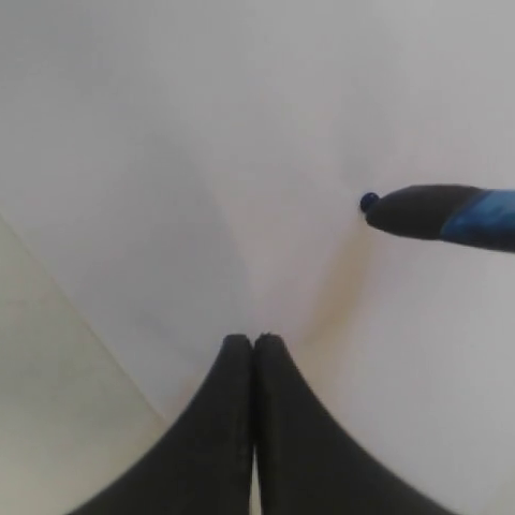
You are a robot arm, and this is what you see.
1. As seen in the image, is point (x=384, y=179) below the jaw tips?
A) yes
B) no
B
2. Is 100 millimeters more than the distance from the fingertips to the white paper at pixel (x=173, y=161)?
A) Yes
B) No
A
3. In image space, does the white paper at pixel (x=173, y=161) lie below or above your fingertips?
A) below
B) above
B
